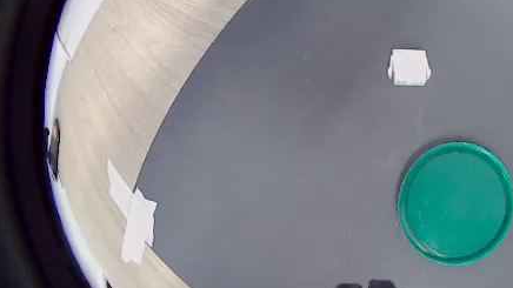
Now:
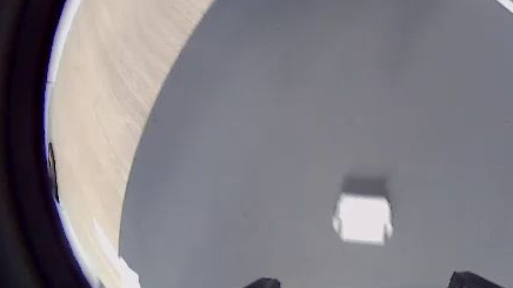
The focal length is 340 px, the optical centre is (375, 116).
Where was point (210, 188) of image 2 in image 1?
[281, 68]
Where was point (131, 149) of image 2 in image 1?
[194, 60]
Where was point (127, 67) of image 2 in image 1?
[198, 6]
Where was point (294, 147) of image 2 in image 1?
[354, 32]
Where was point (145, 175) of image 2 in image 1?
[208, 75]
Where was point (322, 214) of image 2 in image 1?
[378, 73]
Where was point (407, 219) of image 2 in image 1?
[441, 74]
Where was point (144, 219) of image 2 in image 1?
[193, 118]
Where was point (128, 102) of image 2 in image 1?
[198, 27]
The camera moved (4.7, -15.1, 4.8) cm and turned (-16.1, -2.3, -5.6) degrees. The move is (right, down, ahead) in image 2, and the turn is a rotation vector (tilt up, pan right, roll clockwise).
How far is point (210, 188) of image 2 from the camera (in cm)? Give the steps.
Same point in image 1: (281, 68)
Lens distortion: too large to triangulate
Estimated depth: about 17.4 cm
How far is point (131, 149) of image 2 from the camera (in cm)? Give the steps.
Same point in image 1: (194, 60)
Lens distortion: too large to triangulate
Estimated depth: about 17.0 cm
